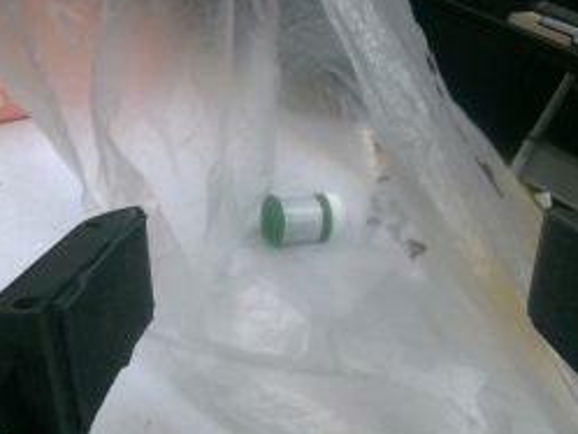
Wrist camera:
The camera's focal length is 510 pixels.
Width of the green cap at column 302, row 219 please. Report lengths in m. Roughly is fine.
Maybe 0.03 m.

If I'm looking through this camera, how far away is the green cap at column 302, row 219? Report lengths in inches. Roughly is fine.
Maybe 15 in.

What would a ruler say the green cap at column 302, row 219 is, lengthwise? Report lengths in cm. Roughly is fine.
6 cm.

